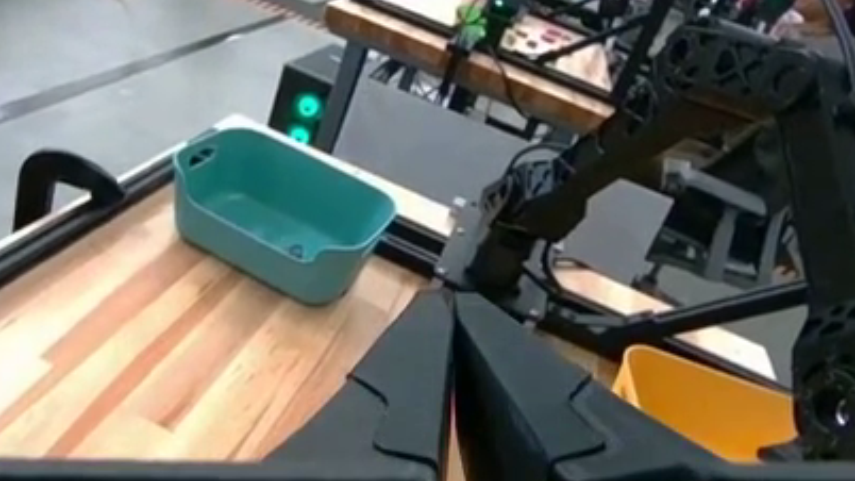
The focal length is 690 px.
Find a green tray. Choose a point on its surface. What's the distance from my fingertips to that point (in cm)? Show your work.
Where the fingertips would meet: pixel (457, 328), depth ≈ 11.0 cm
Green tray: pixel (277, 213), depth ≈ 76.0 cm
Ahead = object depth − fingertip depth = 76.0 − 11.0 = 65.0 cm
Right of the fingertips ≈ -13.8 cm
Down from the fingertips ≈ -1.2 cm
Straight-line distance = √(ahead² + right² + down²) = √(65.0² + (-13.8)² + (-1.2)²) = 66.5 cm
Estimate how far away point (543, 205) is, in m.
0.68
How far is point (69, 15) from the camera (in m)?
3.42
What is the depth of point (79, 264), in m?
0.59
